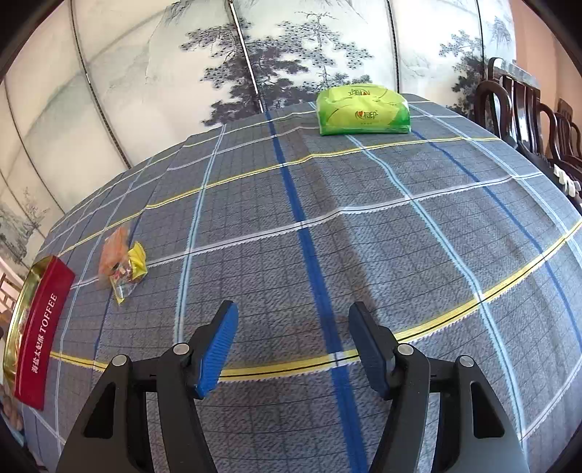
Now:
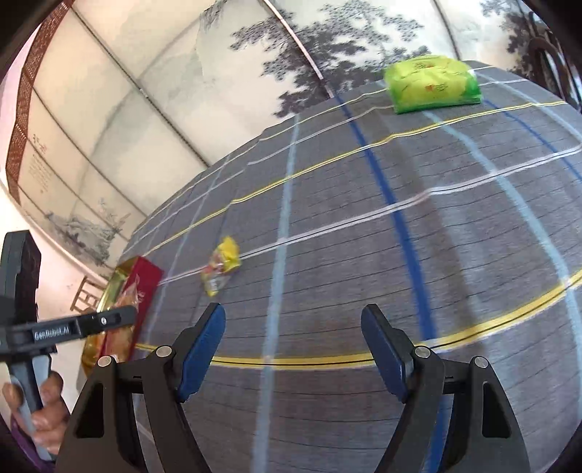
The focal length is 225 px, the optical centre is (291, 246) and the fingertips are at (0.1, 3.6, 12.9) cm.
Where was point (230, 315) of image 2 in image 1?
[136, 324]
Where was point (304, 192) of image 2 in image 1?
[217, 203]
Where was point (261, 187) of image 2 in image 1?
[177, 194]
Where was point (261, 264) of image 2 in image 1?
[168, 273]
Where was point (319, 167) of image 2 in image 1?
[235, 180]
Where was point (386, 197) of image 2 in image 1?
[295, 214]
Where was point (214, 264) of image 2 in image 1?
[123, 270]
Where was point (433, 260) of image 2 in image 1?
[338, 276]
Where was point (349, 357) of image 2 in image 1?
[253, 370]
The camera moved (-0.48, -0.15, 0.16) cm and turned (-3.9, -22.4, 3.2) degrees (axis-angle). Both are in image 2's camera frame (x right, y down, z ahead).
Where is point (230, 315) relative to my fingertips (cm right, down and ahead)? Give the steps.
Same point in image 1: (136, 324)
Lens distortion: too large to triangulate
Depth ~ 18.6 cm
Right of the camera ~ -5.4 cm
Down from the camera ~ 6.0 cm
From the fingertips = (right, down, depth) - fingertips = (-5.4, 6.0, 18.6) - (0.1, 3.6, 12.9) = (-5.5, 2.4, 5.7) cm
Between the fingers? no
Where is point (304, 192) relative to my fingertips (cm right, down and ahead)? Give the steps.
Same point in image 1: (217, 203)
Lens distortion: small
With the camera's turn undone = (217, 203) rotated by (3.9, 22.4, -3.2) degrees = (304, 191)
Parallax in y = 191 - 192 = -1 px, too small to triangulate
Depth ~ 23.8 cm
Right of the camera = (x - centre x) * depth / focal length = (304 - 291) * 23.8 / 225 = 1.4 cm
Down from the camera = (y - centre y) * depth / focal length = (192 - 246) * 23.8 / 225 = -5.7 cm
From the fingertips = (right, down, depth) - fingertips = (1.4, -5.7, 23.8) - (0.1, 3.6, 12.9) = (1.3, -9.3, 10.9) cm
Between the fingers? no
